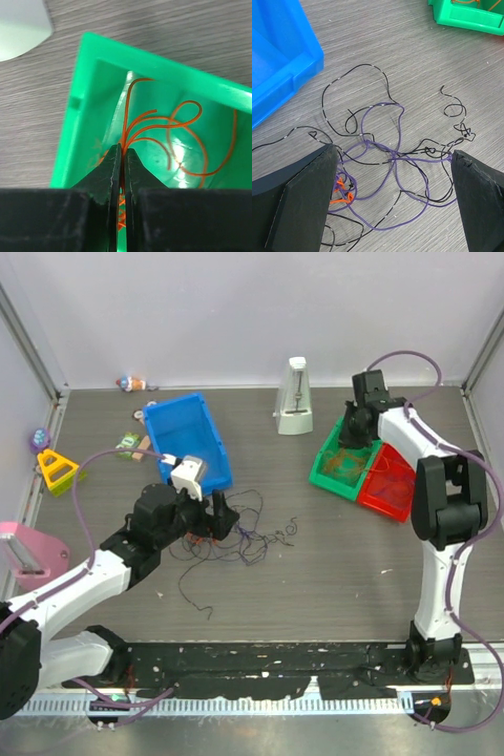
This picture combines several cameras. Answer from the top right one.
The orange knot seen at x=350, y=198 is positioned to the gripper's left.
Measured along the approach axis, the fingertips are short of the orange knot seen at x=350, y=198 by 2cm.
